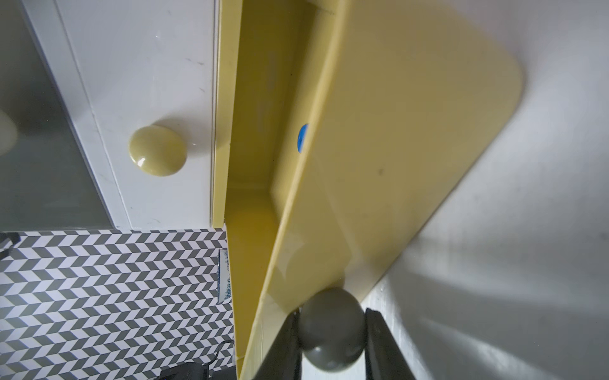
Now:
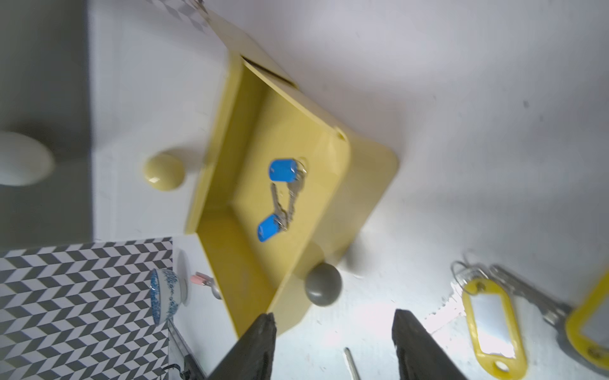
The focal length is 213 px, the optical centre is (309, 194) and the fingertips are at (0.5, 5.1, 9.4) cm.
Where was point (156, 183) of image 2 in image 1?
[143, 166]
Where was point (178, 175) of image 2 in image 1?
[174, 157]
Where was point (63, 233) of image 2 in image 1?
[66, 218]
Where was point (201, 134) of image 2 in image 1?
[201, 96]
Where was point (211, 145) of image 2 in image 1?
[219, 113]
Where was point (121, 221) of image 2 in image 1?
[134, 209]
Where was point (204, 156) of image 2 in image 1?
[212, 131]
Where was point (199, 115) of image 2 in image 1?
[192, 66]
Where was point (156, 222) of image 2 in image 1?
[172, 212]
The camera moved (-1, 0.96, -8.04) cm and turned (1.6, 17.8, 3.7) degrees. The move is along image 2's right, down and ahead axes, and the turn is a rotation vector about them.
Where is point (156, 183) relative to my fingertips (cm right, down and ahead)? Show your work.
Match in image 1: (143, 166)
Lens distortion: small
With the camera's turn undone = (143, 166) rotated by (-1.6, -17.8, -3.7) degrees = (-5, 180)
Shift in x = -5 − 156 = -161 px
Pixels from centre = -5 − 309 = -314 px
Depth = (focal length × move right − pixels from centre × move ahead) / shift = (213 × (-1) − (-314) × (-8.04)) / (-161) = (-213 − 2524.56) / (-161) = -2737.56 / (-161) = 17.0 cm
Right of the camera = (x − centre x) × depth / focal length = (156 − 309) × 17.0 / 213 = -12.2 cm
Down from the camera = (y − centre y) × depth / focal length = (183 − 194) × 17.0 / 213 = -0.9 cm
Offset = (right, down, depth) − fingertips = (-12.2, -0.9, 17.0) − (0.5, 5.1, 9.4) = (-12.7, -6.0, 7.6) cm
Would the fingertips close on that exact spot? no
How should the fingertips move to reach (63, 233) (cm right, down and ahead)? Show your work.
Match in image 1: (66, 218)
Lens distortion: small
With the camera's turn undone = (66, 218) rotated by (-1.6, -17.8, -3.7) degrees = (-181, 271)
Shift in x = -181 − 63 = -244 px
Pixels from centre = -181 − 309 = -490 px
Depth = (focal length × move right − pixels from centre × move ahead) / shift = (213 × (-1) − (-490) × (-8.04)) / (-244) = (-213 − 3939.6) / (-244) = -4152.6 / (-244) = 17.0 cm
Right of the camera ≈ -19.7 cm
Down from the camera ≈ 2.9 cm
Offset = (right, down, depth) − fingertips = (-19.7, 2.9, 17.0) − (0.5, 5.1, 9.4) = (-20.2, -2.2, 7.6) cm
Would the fingertips close on that exact spot? no
